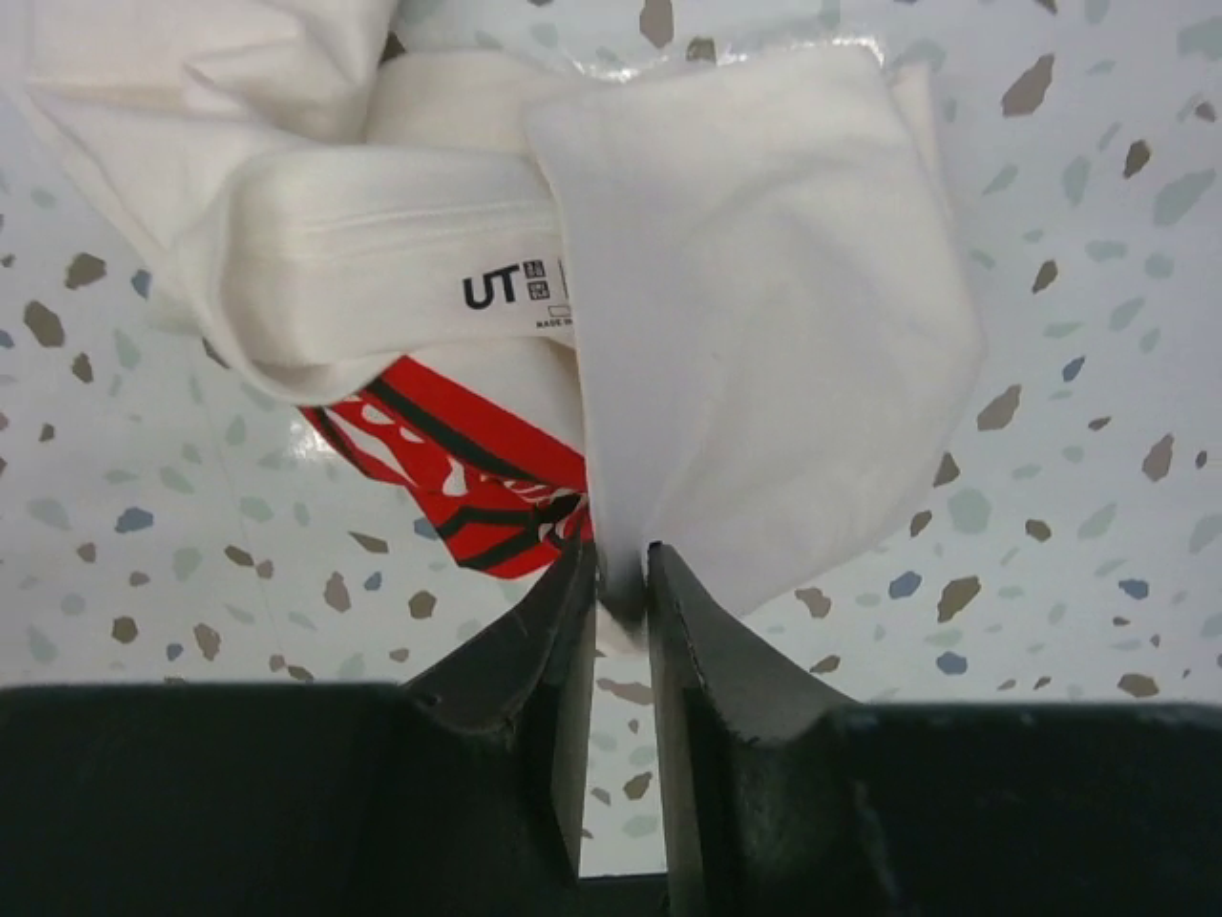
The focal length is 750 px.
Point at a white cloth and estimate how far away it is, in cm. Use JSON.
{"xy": [778, 335], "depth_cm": 21.9}
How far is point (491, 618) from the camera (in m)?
0.35
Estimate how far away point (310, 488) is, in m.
0.33
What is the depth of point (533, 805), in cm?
5.7
